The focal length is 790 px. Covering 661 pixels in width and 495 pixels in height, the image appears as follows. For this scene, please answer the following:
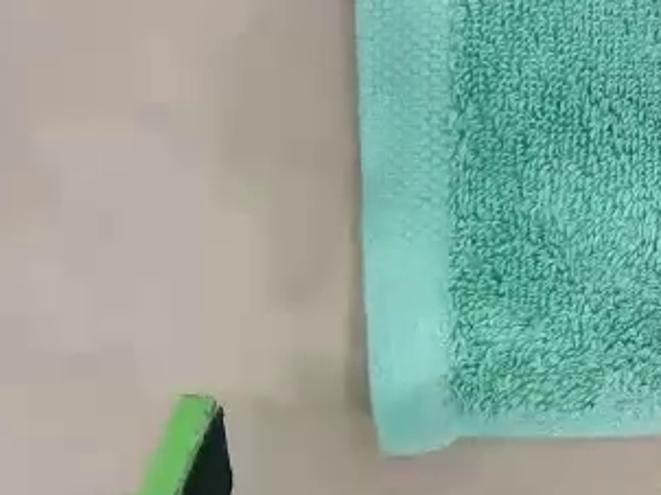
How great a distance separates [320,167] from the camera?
16.2cm

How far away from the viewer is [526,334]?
0.168 meters

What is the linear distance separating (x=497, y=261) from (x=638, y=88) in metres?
0.046

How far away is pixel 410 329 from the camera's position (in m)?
0.171

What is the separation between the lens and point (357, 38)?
15.2cm

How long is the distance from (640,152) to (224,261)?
91mm

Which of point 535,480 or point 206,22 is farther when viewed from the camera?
point 535,480

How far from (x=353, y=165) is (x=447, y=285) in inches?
1.28

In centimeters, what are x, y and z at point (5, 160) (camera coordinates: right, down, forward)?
(-7.4, -1.8, 16.9)

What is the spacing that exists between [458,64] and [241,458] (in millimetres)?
105

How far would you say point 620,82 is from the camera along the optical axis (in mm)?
148

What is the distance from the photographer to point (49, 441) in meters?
0.193

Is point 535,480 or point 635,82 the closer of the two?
point 635,82

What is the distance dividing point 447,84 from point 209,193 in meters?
0.055

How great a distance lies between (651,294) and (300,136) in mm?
82

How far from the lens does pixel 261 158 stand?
16.2cm

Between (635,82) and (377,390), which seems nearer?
(635,82)

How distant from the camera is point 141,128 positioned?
16.3 centimetres

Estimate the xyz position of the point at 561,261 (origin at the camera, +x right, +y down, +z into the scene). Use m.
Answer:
(0.048, 0.003, 0.163)

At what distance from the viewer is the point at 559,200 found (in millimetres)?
157

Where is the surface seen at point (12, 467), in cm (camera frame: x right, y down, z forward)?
(-8.7, 5.9, 19.8)
